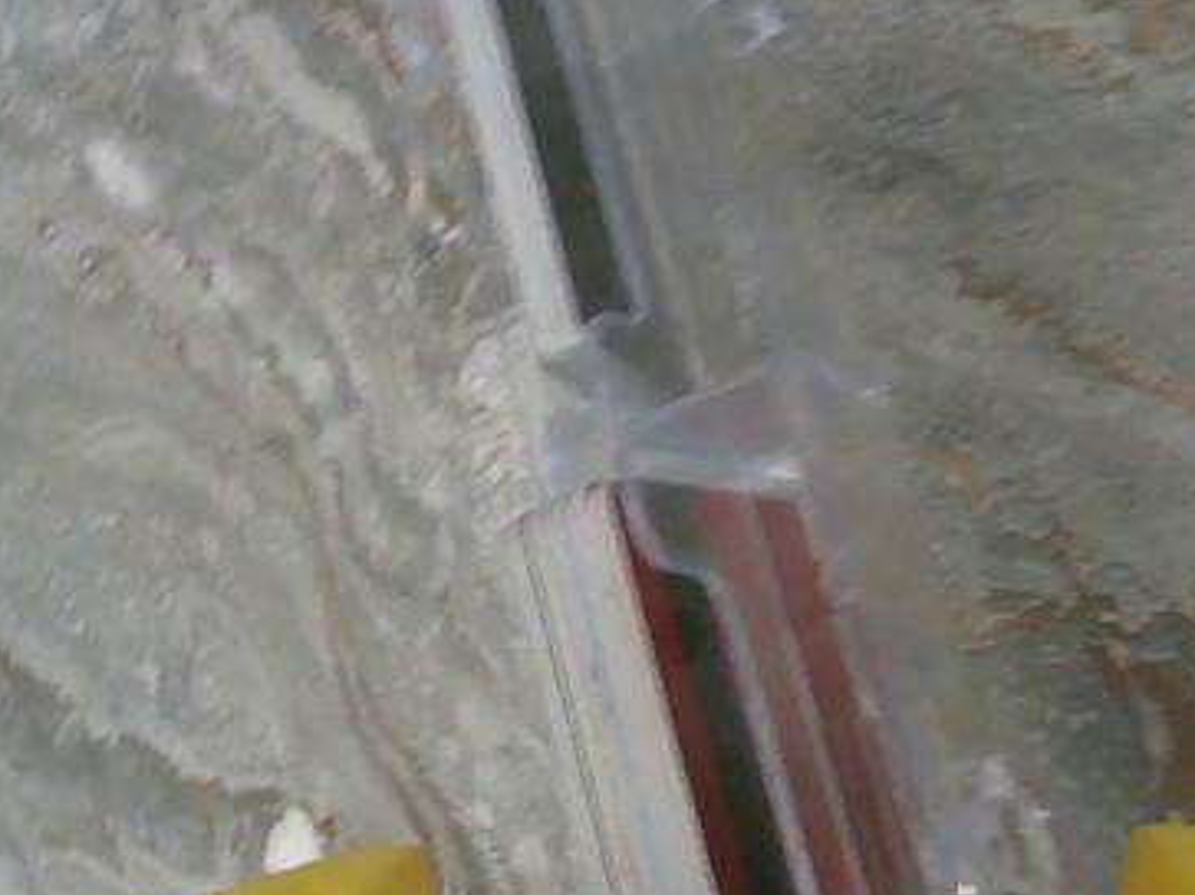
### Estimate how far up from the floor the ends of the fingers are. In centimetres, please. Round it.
The drop is 12 cm.

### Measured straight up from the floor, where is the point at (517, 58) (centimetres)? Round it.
Its height is 0 cm.

